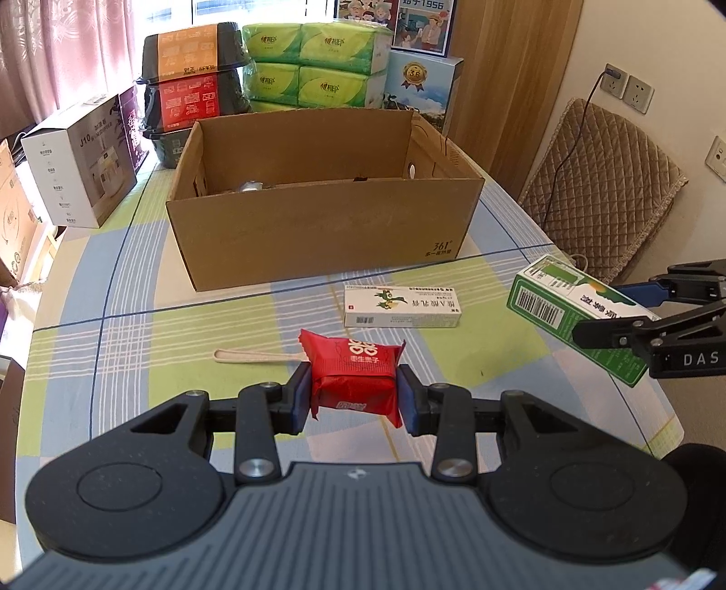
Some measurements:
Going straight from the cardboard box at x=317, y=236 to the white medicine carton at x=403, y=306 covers 5 inches.
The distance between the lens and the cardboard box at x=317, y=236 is 14 inches.
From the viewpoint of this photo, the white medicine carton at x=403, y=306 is 14 inches away.
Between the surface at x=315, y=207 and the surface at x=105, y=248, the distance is 13 inches.
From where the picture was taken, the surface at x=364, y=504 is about 2 inches away.
